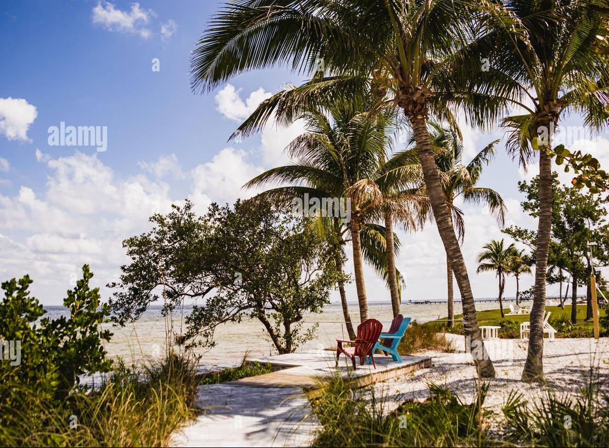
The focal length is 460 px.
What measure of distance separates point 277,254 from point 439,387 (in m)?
7.21

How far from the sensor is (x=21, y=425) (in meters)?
4.51

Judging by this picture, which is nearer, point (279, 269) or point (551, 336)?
point (279, 269)

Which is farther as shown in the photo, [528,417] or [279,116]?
[279,116]

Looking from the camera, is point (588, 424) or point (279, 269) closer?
point (588, 424)

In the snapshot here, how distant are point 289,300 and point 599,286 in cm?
2327

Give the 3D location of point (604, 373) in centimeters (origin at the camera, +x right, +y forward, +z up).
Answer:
(568, 838, -283)

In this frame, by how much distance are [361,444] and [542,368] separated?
21.2 feet

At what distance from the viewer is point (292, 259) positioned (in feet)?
40.3

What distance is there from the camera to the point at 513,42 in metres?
8.48

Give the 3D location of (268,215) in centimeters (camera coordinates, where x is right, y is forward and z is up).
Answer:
(-100, 1295, 23)

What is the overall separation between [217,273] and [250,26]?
6262 millimetres

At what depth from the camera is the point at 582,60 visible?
8368 millimetres

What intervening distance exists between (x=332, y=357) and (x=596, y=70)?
26.1ft

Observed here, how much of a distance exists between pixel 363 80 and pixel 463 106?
7.87 feet

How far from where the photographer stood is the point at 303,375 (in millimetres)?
8151

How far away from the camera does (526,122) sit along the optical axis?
9068mm

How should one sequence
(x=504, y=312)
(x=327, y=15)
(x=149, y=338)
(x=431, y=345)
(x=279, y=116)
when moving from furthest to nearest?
1. (x=504, y=312)
2. (x=149, y=338)
3. (x=431, y=345)
4. (x=279, y=116)
5. (x=327, y=15)

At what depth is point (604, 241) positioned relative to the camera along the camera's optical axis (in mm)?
25400

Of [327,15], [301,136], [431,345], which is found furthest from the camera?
[301,136]

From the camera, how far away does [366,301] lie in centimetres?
1550

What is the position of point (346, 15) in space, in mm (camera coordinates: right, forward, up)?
(800, 8785, 3973)

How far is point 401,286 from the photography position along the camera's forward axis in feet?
74.8
